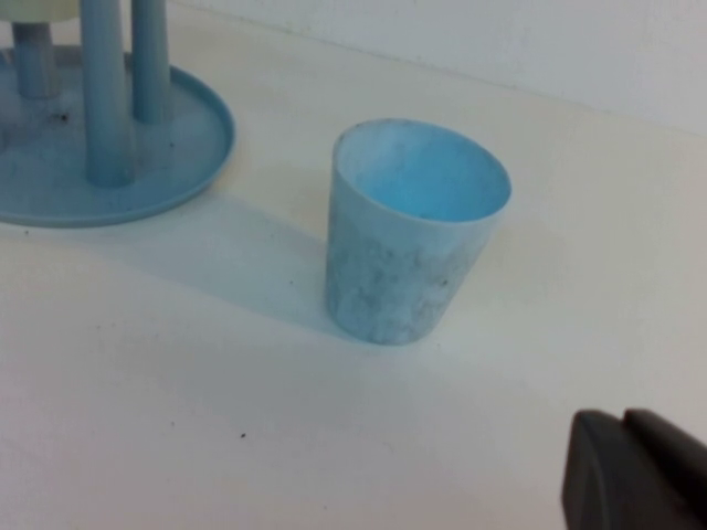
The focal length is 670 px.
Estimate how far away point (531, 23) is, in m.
0.545
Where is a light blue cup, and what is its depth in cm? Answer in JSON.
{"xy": [421, 193], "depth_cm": 33.1}
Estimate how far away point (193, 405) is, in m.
0.284
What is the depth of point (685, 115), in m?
0.577
